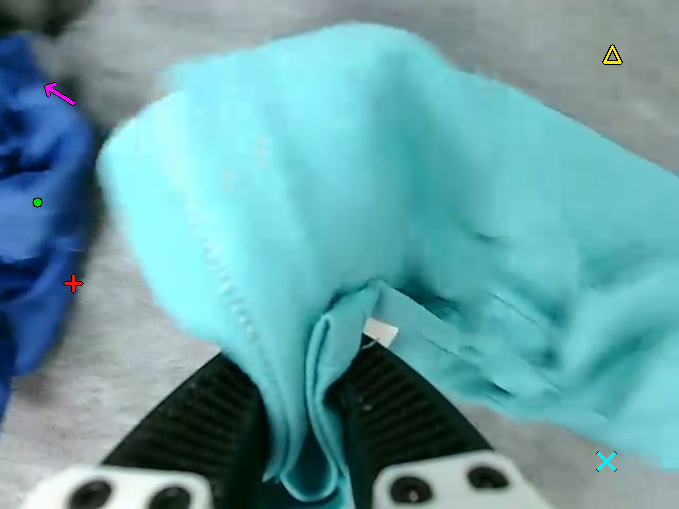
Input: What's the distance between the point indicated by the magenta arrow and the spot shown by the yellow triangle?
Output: 19.2 cm
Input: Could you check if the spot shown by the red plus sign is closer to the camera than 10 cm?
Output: no
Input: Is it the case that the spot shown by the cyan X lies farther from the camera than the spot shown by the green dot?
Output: yes
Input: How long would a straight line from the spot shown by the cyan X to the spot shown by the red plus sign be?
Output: 25.7 cm
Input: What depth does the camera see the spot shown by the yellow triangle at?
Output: 16.6 cm
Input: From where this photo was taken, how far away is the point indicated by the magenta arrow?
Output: 16.2 cm
